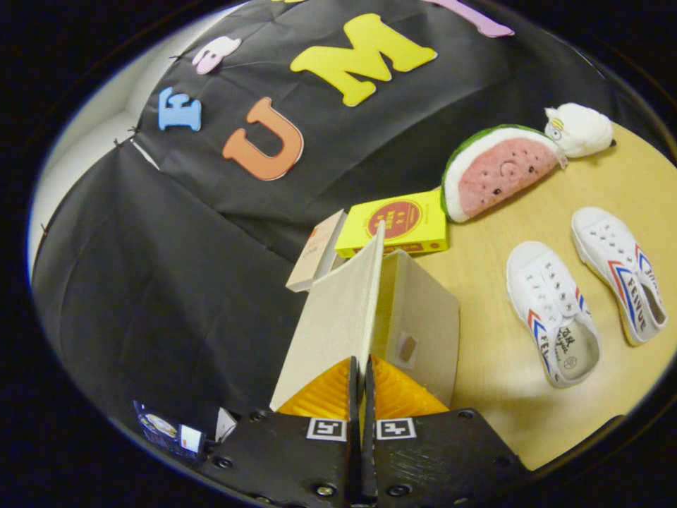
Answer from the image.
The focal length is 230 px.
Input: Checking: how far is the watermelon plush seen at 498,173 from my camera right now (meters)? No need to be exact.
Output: Approximately 0.31 meters.
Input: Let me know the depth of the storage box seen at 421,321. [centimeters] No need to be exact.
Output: It's roughly 22 centimeters from the lens.
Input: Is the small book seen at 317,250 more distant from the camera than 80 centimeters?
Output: no
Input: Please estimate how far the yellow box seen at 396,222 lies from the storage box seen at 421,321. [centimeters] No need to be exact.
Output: Around 32 centimeters.
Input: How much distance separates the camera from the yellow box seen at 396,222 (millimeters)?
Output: Approximately 493 millimeters.
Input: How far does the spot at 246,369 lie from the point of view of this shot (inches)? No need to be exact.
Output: About 31 inches.
